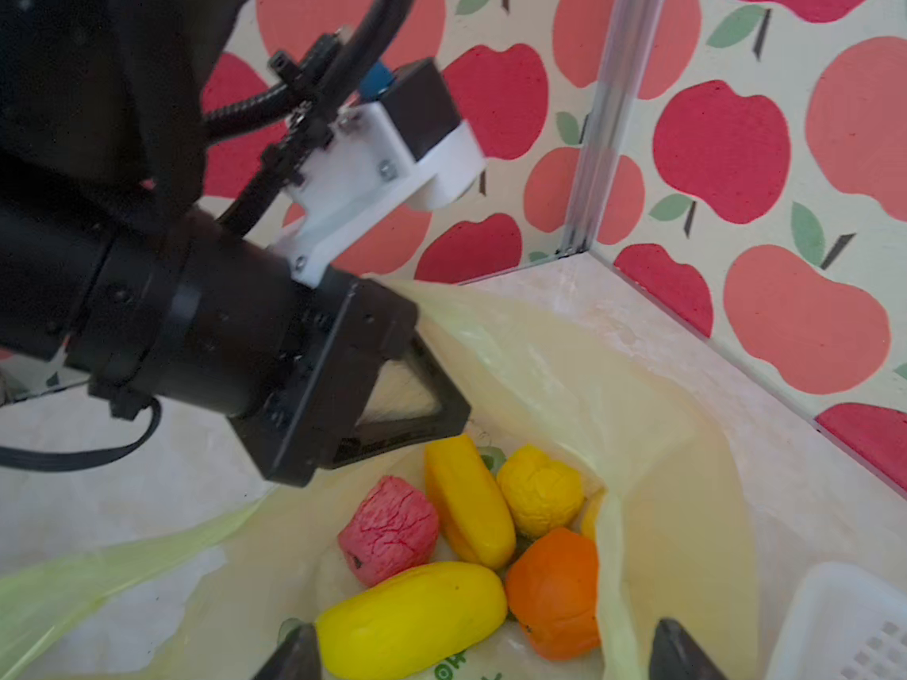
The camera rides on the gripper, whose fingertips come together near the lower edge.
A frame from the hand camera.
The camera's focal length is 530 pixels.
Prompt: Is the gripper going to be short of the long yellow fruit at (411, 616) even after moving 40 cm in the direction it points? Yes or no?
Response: No

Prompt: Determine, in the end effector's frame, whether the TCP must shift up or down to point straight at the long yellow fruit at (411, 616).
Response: Down

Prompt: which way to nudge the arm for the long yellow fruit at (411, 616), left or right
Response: Left

